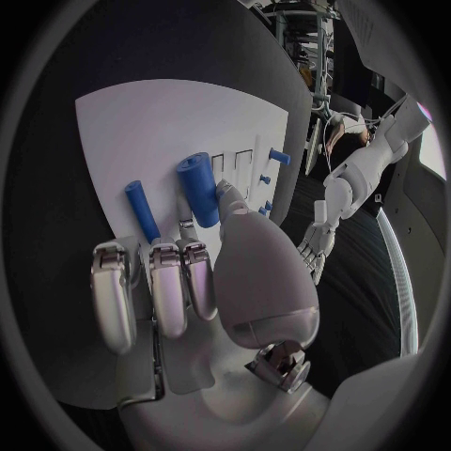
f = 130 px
Q1. How broad is the thick blue cylinder seen at <198, 187>?
A1. roughly 32 mm

Q2. From the camera's point of view, is the thinner blue peg seen at <143, 211> or the thick blue cylinder seen at <198, 187> farther away?
A2. The more distant is the thick blue cylinder.

